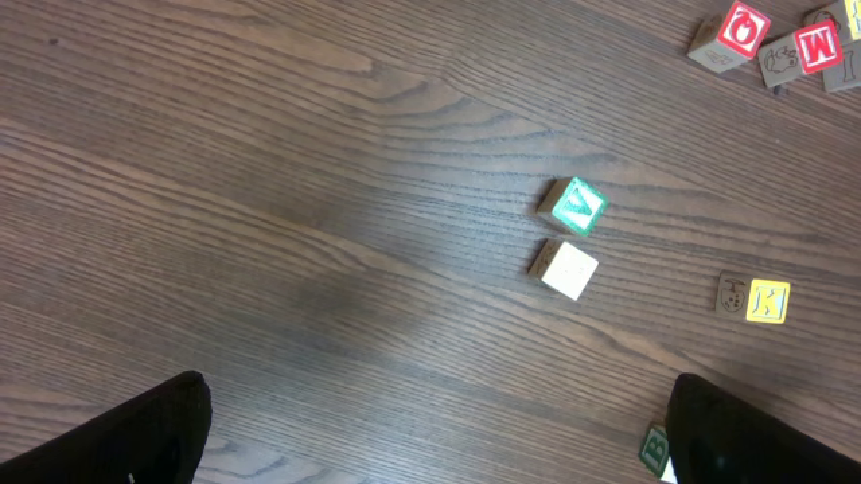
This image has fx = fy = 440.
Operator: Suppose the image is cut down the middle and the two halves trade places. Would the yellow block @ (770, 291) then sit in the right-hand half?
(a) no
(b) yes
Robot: (a) no
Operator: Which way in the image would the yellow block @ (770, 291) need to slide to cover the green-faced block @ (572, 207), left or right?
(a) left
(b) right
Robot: (a) left
